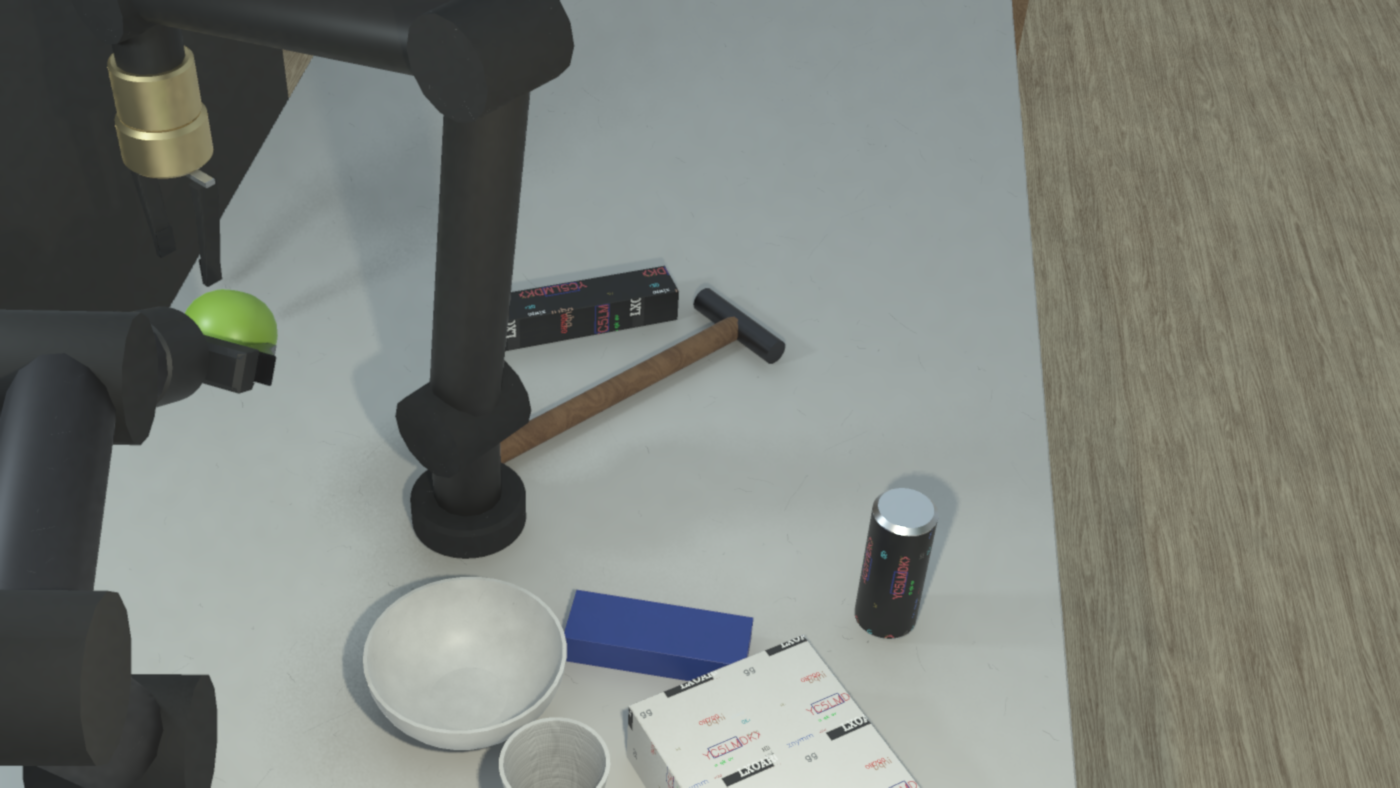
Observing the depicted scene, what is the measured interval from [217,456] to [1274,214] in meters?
2.32

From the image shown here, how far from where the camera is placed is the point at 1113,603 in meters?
2.38

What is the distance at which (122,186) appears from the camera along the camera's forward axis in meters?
1.94

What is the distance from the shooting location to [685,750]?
1202mm

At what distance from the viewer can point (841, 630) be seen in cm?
138.3

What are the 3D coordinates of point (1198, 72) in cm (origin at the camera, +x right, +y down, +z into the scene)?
(109.0, -70.3, 357.4)

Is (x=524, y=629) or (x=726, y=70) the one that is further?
(x=726, y=70)

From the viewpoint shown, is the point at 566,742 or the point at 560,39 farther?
the point at 566,742

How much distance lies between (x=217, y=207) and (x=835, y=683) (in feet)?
2.33

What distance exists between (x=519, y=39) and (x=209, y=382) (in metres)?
0.38

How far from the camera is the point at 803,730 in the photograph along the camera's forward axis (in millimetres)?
1222

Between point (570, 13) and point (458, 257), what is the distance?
103.3cm

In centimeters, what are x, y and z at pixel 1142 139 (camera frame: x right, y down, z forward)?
(90.7, -52.2, 335.2)

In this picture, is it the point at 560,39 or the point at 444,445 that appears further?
the point at 444,445

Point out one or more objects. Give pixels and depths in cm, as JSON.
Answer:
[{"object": "can", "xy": [895, 562], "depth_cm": 131.2}, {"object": "box", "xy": [591, 307], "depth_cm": 163.5}]

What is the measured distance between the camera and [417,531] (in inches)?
56.12

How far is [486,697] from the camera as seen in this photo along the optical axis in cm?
130.5

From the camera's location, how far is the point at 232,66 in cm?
227.1
